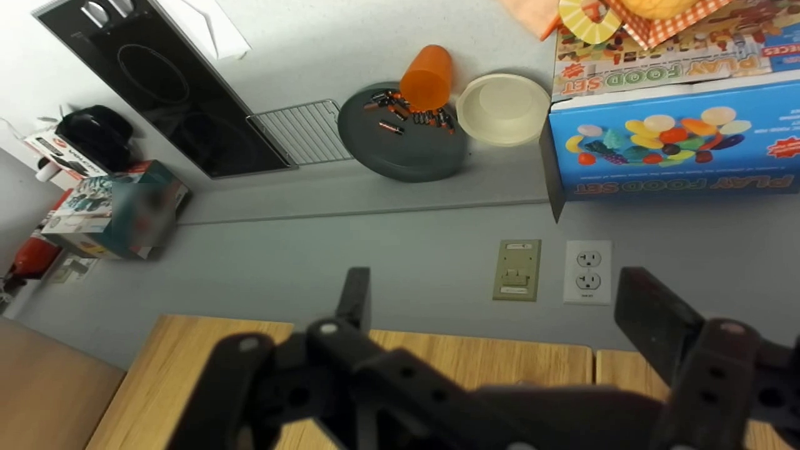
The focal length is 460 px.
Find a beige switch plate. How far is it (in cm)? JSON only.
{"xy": [515, 270], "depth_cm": 76.7}
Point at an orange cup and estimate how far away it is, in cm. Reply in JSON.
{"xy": [427, 77], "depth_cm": 68.5}
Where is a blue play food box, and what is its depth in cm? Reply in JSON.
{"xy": [681, 144], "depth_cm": 55.6}
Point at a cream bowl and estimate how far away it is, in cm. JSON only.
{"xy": [503, 109], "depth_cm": 79.9}
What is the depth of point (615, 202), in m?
0.761
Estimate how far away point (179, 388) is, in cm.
45.1
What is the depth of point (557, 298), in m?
0.711
